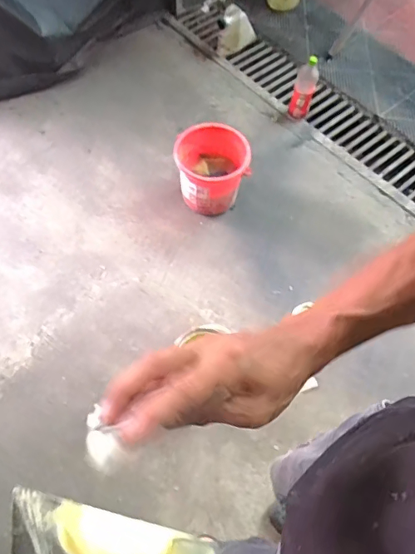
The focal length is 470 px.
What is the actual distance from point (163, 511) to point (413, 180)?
4.960 ft

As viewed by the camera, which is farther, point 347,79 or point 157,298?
point 347,79

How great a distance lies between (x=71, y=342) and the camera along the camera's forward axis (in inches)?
56.22

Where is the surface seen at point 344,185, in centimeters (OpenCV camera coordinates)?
(52.1, -34.9, 183.1)

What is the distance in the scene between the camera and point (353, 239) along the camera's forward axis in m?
1.742

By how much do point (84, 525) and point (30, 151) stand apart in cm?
170.0

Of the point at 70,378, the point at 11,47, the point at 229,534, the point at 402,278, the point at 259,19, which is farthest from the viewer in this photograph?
the point at 259,19

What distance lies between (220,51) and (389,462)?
2037 mm

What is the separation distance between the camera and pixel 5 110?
6.160ft

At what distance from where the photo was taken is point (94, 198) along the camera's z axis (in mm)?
1687

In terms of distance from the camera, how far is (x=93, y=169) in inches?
67.72

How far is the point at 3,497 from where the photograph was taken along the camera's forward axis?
1212 millimetres

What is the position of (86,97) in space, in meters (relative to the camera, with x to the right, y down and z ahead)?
(-0.490, -0.721, 1.905)

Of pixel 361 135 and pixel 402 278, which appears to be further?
pixel 361 135

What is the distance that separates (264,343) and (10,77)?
72.43 inches

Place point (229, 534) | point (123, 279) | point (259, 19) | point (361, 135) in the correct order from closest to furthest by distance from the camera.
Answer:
point (229, 534)
point (123, 279)
point (361, 135)
point (259, 19)

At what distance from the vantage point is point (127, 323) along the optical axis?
1.452 meters

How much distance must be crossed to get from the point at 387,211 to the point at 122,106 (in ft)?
3.659

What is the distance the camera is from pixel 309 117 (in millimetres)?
1995

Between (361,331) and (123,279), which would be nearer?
(361,331)

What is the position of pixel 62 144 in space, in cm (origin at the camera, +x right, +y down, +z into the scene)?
(-53.7, -49.1, 174.6)

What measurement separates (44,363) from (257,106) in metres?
1.332

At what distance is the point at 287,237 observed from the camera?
1.683 metres
